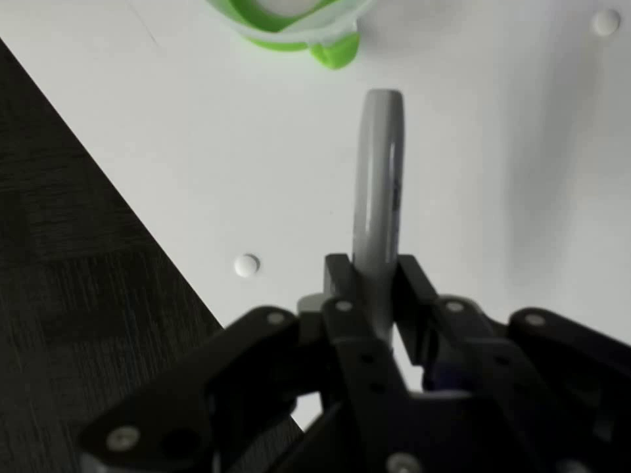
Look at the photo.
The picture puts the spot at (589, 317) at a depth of 29.0 centimetres.
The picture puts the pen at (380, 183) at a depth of 15.3 centimetres.
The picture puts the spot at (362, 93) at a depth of 25.5 centimetres.
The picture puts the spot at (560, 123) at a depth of 26.4 centimetres.
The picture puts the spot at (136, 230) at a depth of 87.3 centimetres.
